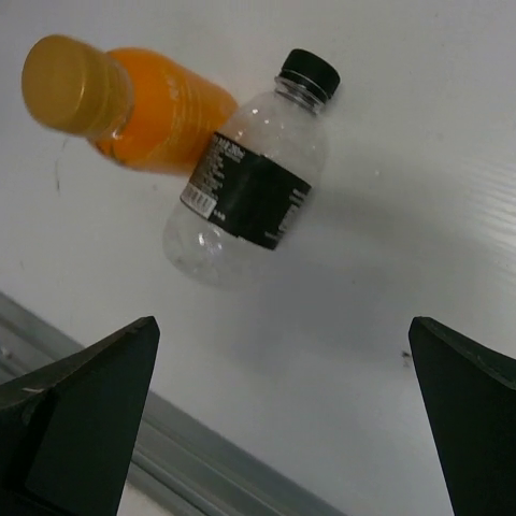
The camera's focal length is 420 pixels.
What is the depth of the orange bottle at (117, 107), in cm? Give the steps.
Real size ≈ 5.4 cm
Edges: (97, 148), (147, 51)
Size in pixels = √((147 − 97)² + (148 − 51)²) = 109 px
Depth = focal length × real size / size in pixels = 420 × 5.4 / 109 = 20.8 cm
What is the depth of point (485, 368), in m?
0.094
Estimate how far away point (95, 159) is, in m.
0.320
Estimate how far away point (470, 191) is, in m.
0.226
